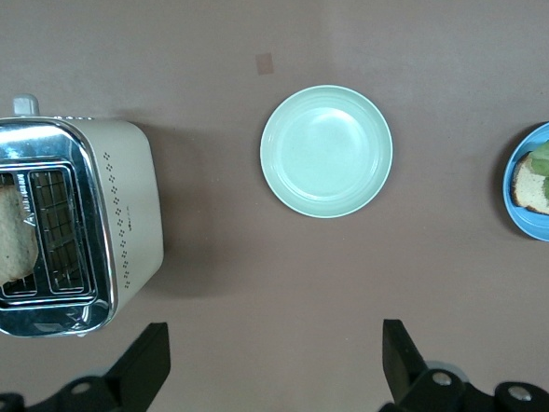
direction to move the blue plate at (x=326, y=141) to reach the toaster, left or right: left
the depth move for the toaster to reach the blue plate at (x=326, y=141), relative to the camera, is farther
